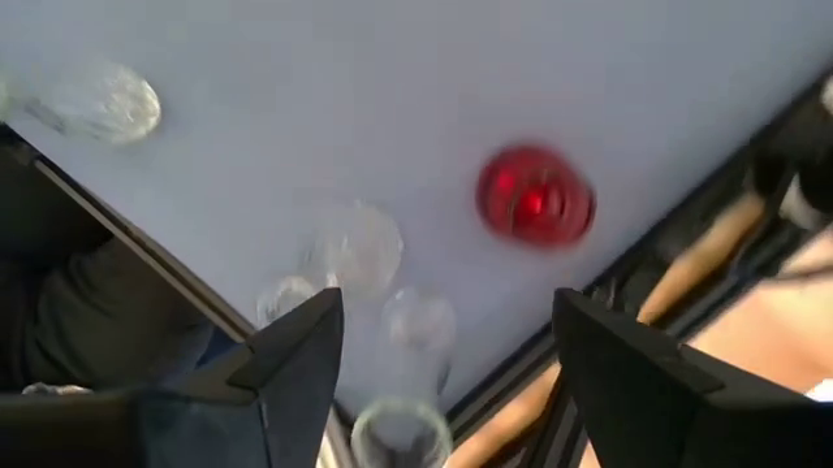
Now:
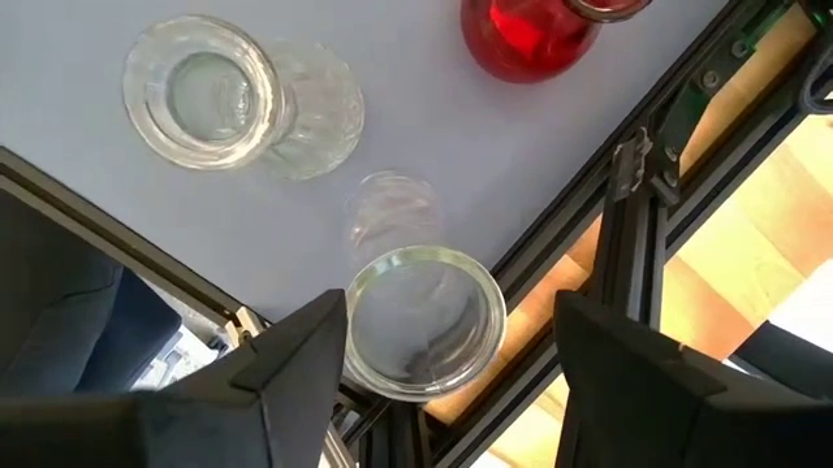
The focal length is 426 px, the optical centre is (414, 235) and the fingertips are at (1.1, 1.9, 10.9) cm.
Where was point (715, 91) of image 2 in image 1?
[675, 261]
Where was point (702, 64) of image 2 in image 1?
[665, 239]
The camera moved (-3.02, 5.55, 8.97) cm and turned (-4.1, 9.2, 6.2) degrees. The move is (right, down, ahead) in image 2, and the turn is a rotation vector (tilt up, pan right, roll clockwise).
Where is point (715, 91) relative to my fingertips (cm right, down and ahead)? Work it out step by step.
In image 1: (675, 261)
Lens distortion: small
With the camera's turn undone = (675, 261) rotated by (4.1, -9.2, -6.2) degrees = (588, 207)
Disparity in x = 588 − 715 = -127 px
Pixels from centre = 588 − 414 = 174 px
Depth = (focal length × move right − pixels from centre × move ahead) / disparity = (426 × (-3.02) − 174 × 8.97) / (-127) = (-1286.52 − 1560.78) / (-127) = -2847.3 / (-127) = 22.4 cm
Right of the camera ≈ 16.1 cm
Down from the camera ≈ -7.7 cm
From the fingertips = (right, down, depth) − fingertips = (16.1, -7.7, 22.4) − (1.1, 1.9, 10.9) = (15.0, -9.6, 11.5) cm
Between the fingers? no
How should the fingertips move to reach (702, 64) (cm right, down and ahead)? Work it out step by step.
In image 1: (665, 239)
Lens distortion: small
With the camera's turn undone = (665, 239) rotated by (4.1, -9.2, -6.2) degrees = (578, 188)
Disparity in x = 578 − 702 = -124 px
Pixels from centre = 578 − 414 = 164 px
Depth = (focal length × move right − pixels from centre × move ahead) / disparity = (426 × (-3.02) − 164 × 8.97) / (-124) = (-1286.52 − 1471.08) / (-124) = -2757.6 / (-124) = 22.2 cm
Right of the camera ≈ 15.2 cm
Down from the camera ≈ -9.1 cm
From the fingertips = (right, down, depth) − fingertips = (15.2, -9.1, 22.2) − (1.1, 1.9, 10.9) = (14.1, -11.0, 11.3) cm
Between the fingers? no
